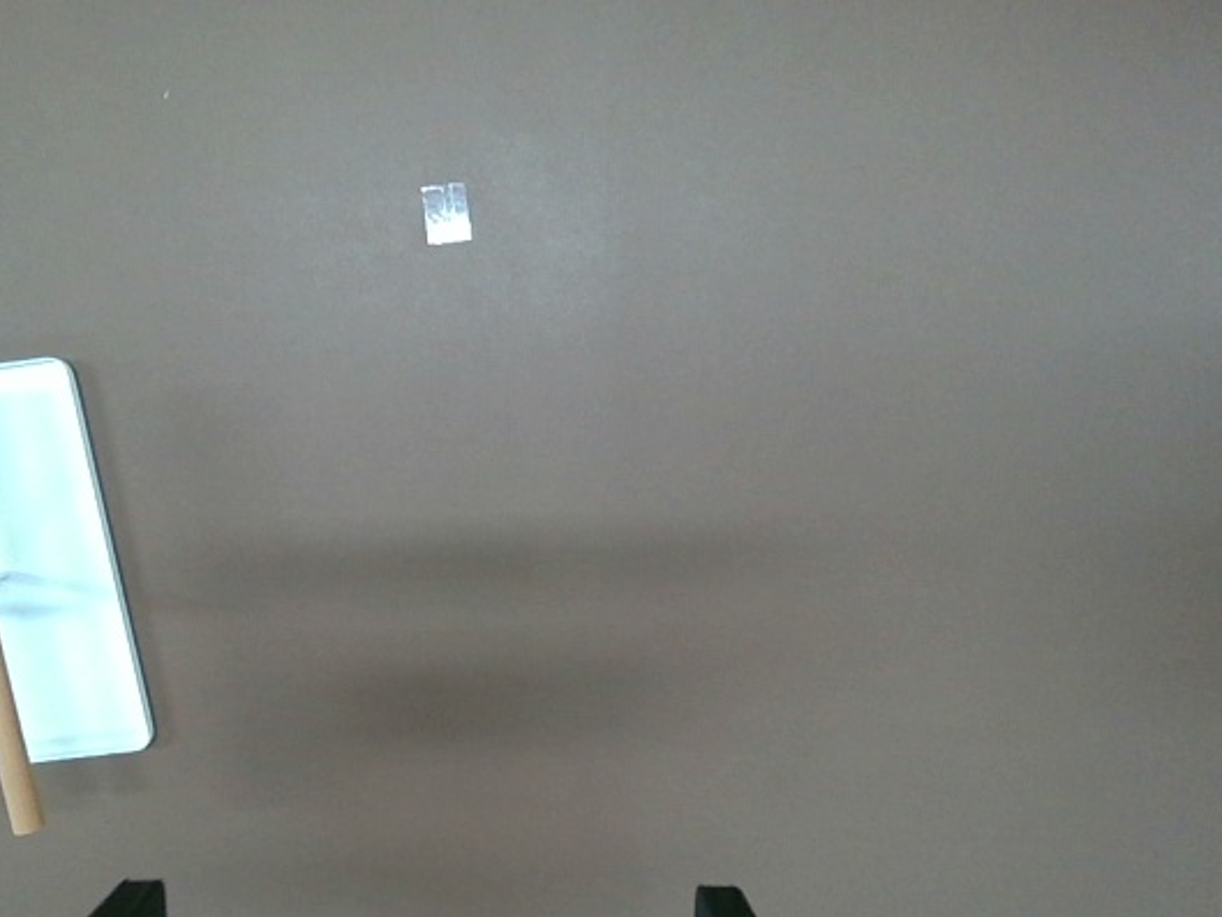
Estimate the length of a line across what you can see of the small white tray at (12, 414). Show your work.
Actual size ≈ 24.0 cm
Edges: (0, 366), (94, 757)
Size in the image = sqrt((94 - 0)^2 + (757 - 366)^2) = 402 px
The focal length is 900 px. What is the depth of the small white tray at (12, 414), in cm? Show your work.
Depth = focal length * actual size / size in the image = 900 * 24.0 / 402 = 53.7 cm
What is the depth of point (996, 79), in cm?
47.1
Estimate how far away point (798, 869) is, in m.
0.578
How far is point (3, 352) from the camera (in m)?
0.507
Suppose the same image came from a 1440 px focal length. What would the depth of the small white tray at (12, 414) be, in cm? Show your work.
Depth = focal length * actual size / size in the image = 1440 * 24.0 / 402 = 86.0 cm
